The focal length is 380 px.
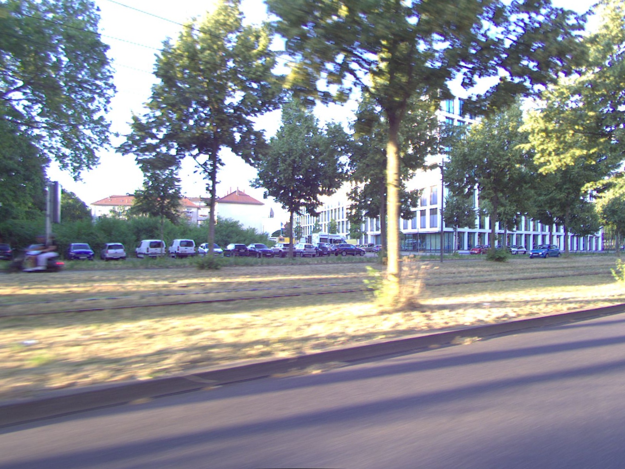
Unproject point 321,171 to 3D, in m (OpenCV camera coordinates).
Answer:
(0.65, -4.63, 29.56)

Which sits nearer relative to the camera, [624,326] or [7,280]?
[624,326]

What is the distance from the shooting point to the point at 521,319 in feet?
22.2

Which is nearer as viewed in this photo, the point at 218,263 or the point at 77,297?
the point at 77,297

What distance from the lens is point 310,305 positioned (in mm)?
7411

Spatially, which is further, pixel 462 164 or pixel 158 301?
pixel 462 164

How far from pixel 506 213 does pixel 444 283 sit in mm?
37240

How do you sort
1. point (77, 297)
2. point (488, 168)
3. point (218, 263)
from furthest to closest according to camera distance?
point (488, 168) → point (218, 263) → point (77, 297)

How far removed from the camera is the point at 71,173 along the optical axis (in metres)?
29.1

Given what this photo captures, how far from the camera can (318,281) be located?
11658 millimetres

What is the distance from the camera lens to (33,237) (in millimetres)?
34806

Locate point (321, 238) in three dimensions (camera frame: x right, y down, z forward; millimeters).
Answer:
(1234, 606, 54187)

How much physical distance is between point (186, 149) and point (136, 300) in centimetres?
1108

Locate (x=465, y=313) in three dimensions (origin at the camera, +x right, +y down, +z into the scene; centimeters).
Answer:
(260, 129, 662)

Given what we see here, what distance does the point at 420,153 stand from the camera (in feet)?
72.8

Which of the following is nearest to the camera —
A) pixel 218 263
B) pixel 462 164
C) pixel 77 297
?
pixel 77 297

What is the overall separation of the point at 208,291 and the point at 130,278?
4555 mm

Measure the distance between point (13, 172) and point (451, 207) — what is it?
182 ft

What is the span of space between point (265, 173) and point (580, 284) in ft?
71.2

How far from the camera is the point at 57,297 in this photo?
26.8 ft

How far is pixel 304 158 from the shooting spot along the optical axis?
27852 mm

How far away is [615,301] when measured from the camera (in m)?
8.88

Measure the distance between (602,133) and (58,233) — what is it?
4027 cm
